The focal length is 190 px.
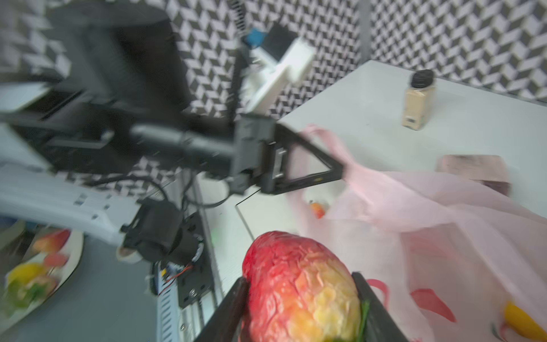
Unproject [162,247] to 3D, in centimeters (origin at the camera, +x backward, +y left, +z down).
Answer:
(-32.0, 21.4, 11.0)

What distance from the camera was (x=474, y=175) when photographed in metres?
0.28

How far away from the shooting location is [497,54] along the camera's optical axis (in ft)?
1.30

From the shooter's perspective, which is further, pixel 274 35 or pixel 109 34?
pixel 274 35

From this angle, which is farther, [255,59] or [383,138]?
[383,138]

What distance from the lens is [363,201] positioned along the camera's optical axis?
0.20 metres

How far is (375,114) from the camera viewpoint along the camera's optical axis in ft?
1.64

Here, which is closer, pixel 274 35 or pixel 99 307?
pixel 274 35

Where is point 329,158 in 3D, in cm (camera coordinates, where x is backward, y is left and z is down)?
(-19.5, -4.0, -1.9)

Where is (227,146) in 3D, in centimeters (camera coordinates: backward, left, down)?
(-17.5, 5.7, -2.6)

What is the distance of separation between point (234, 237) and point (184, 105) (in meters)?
0.30

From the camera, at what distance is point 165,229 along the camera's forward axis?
319 mm

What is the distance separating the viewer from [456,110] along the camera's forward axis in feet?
1.38

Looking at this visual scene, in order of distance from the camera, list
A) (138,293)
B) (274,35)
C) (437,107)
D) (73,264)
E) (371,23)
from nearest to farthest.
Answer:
(274,35), (138,293), (437,107), (73,264), (371,23)

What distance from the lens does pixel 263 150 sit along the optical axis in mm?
166

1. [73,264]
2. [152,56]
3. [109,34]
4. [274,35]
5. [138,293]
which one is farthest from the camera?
[73,264]

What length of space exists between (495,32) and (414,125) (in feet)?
0.72

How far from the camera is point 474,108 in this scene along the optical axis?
410mm

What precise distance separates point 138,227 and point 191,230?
159 millimetres

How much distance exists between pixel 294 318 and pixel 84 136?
8.40 inches

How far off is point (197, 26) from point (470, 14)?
60.4cm

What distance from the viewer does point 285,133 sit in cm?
18.3

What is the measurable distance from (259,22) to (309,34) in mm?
171
